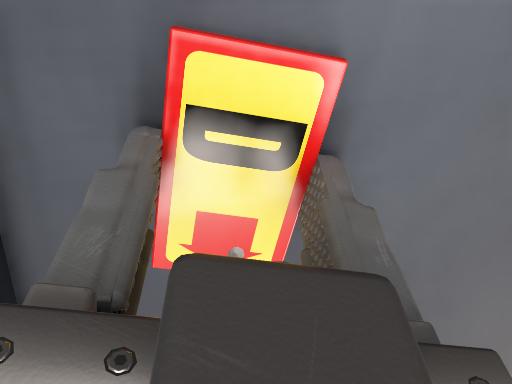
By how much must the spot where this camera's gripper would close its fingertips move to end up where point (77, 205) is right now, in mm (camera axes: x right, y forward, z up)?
(-63, 9, -12)

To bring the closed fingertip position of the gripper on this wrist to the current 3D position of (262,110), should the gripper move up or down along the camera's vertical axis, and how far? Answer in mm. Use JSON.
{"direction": "up", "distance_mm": 20}

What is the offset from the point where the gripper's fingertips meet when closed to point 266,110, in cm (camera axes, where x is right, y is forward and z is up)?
(1.1, -1.9, 2.0)

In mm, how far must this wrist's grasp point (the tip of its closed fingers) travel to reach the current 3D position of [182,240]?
37

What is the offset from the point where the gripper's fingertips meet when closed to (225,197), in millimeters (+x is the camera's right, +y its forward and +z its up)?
(-4, 1, -9)

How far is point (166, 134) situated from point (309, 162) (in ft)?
0.167

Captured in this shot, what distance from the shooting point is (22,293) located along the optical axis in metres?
0.195

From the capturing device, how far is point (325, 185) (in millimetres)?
138

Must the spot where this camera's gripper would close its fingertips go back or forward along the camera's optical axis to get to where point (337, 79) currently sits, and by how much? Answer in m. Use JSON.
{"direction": "back", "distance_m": 0.024}

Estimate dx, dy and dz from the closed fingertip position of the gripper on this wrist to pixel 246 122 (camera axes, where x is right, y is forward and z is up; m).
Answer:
(0.005, -0.016, 0.016)

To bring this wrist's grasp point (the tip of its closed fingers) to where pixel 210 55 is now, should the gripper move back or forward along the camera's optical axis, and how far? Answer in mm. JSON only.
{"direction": "back", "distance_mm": 30}

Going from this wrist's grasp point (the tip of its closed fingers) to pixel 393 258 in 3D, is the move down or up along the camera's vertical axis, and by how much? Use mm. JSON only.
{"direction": "down", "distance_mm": 25}

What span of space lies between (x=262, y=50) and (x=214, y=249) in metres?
0.083

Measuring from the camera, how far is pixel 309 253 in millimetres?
143

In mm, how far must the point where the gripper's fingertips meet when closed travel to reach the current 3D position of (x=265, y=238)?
32

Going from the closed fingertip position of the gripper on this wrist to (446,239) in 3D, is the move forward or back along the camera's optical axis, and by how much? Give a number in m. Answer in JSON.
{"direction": "forward", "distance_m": 0.027}

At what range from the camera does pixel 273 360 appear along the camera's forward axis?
0.147ft

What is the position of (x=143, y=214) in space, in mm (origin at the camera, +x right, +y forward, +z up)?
(-29, 109, -6)

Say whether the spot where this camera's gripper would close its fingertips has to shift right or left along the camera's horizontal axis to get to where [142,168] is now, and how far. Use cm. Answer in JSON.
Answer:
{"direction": "left", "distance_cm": 2.6}

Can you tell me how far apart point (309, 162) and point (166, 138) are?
0.051 metres
